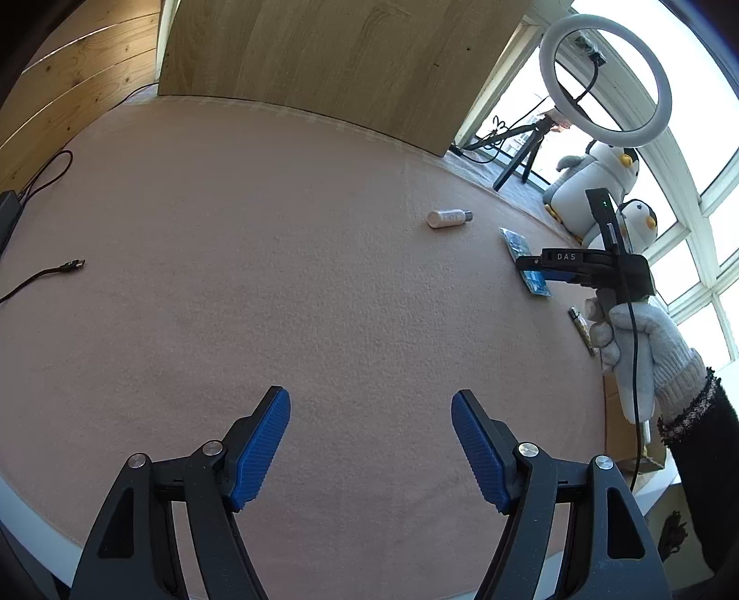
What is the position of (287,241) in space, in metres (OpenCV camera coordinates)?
(-0.071, -0.062, 0.228)

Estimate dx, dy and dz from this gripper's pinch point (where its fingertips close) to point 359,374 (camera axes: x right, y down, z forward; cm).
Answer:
(-0.8, 0.6, 6.5)

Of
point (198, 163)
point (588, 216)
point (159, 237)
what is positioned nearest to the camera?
point (159, 237)

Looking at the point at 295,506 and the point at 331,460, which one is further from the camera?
the point at 331,460

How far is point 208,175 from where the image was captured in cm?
23.4

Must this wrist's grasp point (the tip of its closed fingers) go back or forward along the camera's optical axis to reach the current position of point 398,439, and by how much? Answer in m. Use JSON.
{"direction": "forward", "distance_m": 0.051}

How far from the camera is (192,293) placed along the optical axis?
17.7 cm

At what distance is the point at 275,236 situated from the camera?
0.226 meters

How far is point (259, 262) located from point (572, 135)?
2.417 feet

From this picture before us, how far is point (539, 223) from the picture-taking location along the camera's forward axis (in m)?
0.457

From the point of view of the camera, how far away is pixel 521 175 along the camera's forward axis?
547 millimetres

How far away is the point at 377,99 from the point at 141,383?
0.469 m

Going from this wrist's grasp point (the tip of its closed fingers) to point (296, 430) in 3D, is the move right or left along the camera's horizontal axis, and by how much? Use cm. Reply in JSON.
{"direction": "left", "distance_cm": 4.6}

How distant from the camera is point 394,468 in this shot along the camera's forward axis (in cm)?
17.0

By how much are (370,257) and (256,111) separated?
322mm

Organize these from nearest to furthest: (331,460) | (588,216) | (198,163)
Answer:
(331,460) < (198,163) < (588,216)

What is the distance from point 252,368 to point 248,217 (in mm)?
137

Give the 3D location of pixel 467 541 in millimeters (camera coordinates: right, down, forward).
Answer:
(73, 172, 155)

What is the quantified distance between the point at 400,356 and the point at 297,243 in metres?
0.127

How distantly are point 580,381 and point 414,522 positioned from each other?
0.922ft

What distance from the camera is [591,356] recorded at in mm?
326

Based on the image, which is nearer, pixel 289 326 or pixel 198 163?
pixel 289 326

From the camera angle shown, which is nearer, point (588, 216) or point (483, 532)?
point (483, 532)

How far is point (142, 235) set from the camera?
0.584 ft

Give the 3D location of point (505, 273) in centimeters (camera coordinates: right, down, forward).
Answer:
(16.7, -5.2, 32.2)

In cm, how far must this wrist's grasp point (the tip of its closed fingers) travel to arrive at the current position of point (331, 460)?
6.8

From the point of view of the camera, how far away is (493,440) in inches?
3.04
